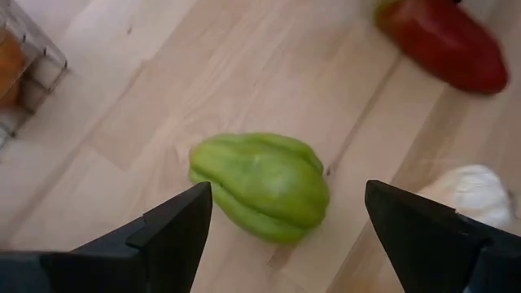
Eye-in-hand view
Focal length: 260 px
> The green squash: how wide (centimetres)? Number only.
9.4
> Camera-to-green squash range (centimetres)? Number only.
16.4
